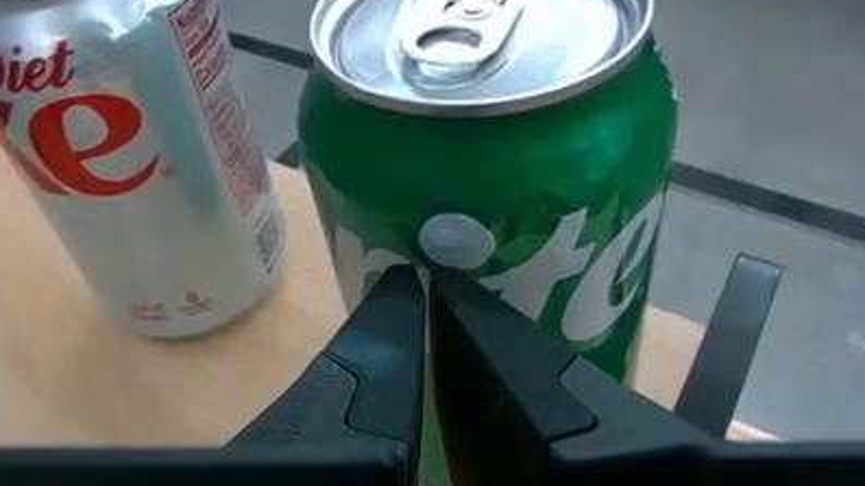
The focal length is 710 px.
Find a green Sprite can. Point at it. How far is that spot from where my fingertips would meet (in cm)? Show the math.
Where the fingertips would meet: at (439, 301), depth: about 10.9 cm
Green Sprite can: at (489, 110), depth: about 10.2 cm
Ahead = object depth - fingertip depth = 10.2 - 10.9 = -0.7 cm
Right of the fingertips: about 0.6 cm
Down from the fingertips: about -2.9 cm
Distance = sqrt(ahead^2 + right^2 + down^2) = sqrt((-0.7)^2 + 0.6^2 + (-2.9)^2) = 3.0 cm
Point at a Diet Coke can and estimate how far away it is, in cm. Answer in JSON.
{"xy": [86, 38], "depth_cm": 15.3}
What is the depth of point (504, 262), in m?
0.110
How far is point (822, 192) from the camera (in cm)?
148.1
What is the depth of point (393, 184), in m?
0.109
